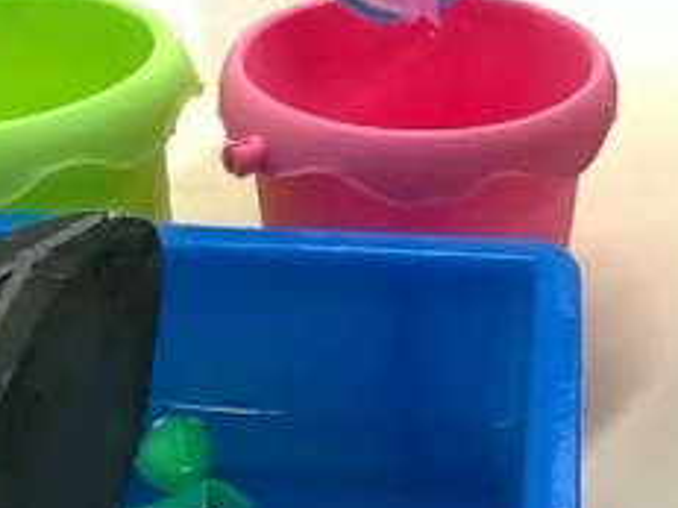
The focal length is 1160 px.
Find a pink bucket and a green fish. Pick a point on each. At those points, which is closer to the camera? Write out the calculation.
Pink bucket: at (512, 80), depth ≈ 36.2 cm
Green fish: at (177, 453), depth ≈ 28.0 cm
Comparison: 28.0 < 36.2
Closer to the camera: green fish
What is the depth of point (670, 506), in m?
0.313
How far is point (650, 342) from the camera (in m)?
0.374
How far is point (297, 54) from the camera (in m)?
0.351
